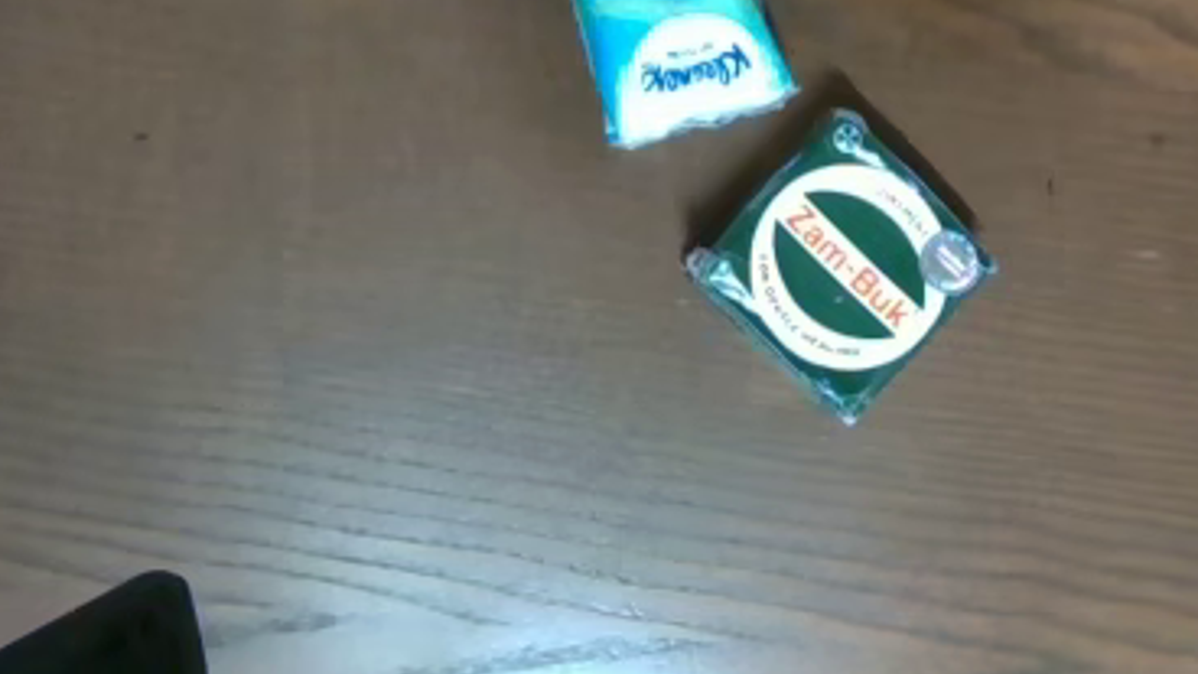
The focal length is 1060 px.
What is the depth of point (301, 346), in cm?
29.6
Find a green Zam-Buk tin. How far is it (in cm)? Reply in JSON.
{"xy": [848, 262], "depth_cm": 29.1}
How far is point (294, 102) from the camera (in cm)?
29.5
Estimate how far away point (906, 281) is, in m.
0.291
